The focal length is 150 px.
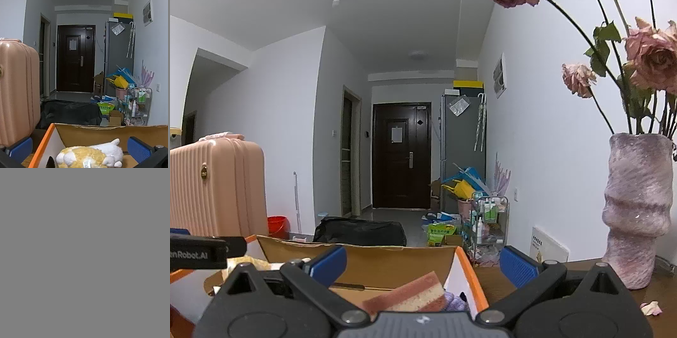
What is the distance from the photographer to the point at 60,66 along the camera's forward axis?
4641 millimetres

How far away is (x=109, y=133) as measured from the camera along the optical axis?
0.29 m

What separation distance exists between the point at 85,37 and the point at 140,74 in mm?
2649

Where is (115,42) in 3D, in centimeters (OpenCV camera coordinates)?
(59.8, -80.0, 273.8)

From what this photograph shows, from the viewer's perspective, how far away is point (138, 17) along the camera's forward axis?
7.782ft

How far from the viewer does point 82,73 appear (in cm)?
464.0

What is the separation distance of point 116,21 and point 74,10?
1.96 meters

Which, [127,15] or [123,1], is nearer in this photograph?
[127,15]

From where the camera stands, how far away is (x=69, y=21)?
172.76 inches

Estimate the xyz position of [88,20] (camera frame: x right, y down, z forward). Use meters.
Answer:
(0.137, -1.984, 4.347)

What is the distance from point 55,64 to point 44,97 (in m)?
1.23

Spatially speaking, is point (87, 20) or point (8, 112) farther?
point (87, 20)

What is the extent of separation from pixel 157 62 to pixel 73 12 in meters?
3.45

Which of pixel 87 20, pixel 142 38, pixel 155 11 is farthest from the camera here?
pixel 87 20

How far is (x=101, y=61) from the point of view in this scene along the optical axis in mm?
4550

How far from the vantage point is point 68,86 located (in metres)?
4.73

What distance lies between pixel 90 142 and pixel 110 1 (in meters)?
4.20

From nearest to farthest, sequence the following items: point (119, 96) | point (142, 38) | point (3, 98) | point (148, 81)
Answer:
point (3, 98) → point (148, 81) → point (142, 38) → point (119, 96)

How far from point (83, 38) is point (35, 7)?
6.718 ft

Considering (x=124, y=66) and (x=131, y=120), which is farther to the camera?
(x=124, y=66)

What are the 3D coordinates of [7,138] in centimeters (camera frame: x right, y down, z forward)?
(-16.0, 11.0, 26.7)

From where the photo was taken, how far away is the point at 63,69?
182.98 inches

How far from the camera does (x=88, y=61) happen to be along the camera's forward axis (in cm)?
457.6
